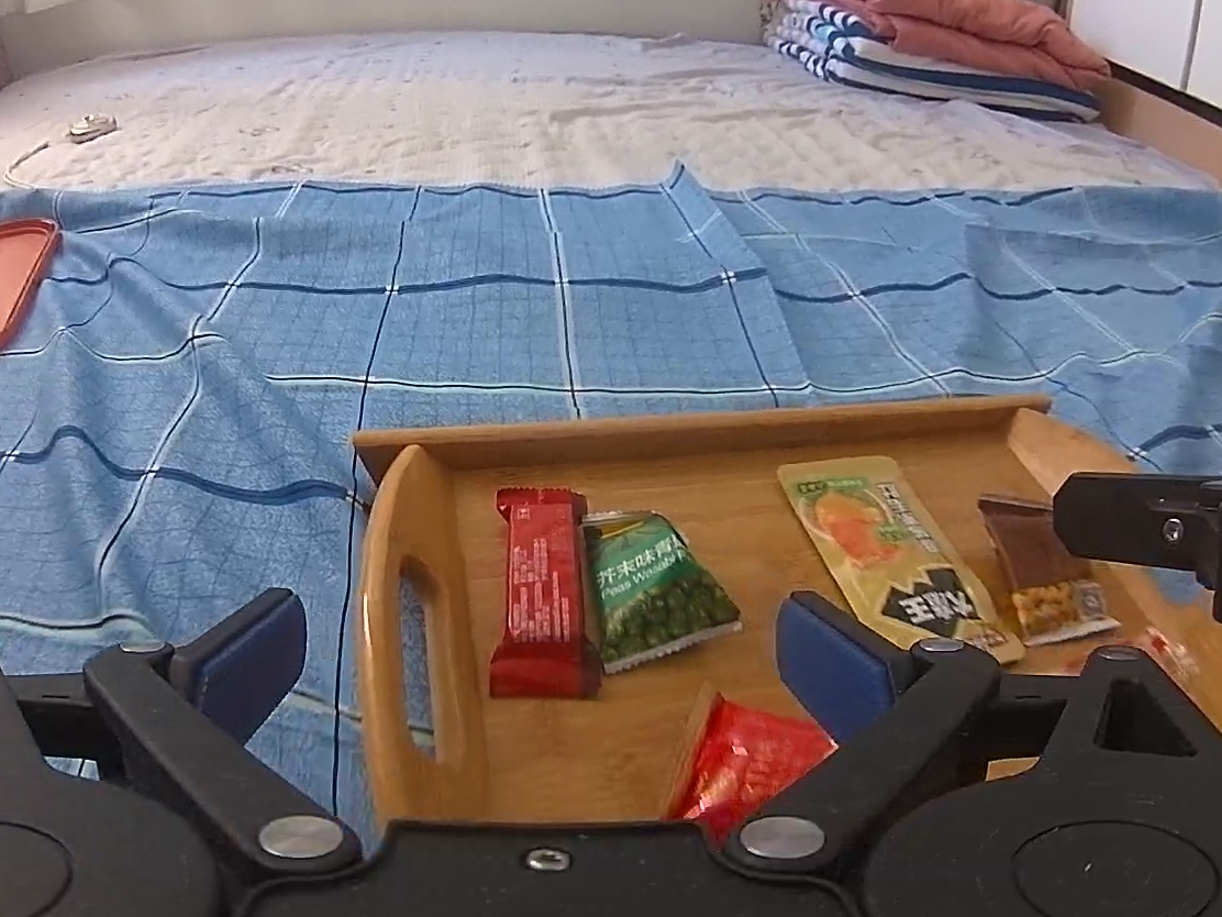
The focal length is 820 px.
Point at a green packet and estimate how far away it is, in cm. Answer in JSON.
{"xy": [658, 598], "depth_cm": 27.5}
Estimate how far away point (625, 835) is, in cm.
6.2
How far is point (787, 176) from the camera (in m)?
0.78
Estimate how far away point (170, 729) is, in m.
0.07
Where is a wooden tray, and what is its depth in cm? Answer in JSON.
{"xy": [524, 762], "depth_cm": 23.8}
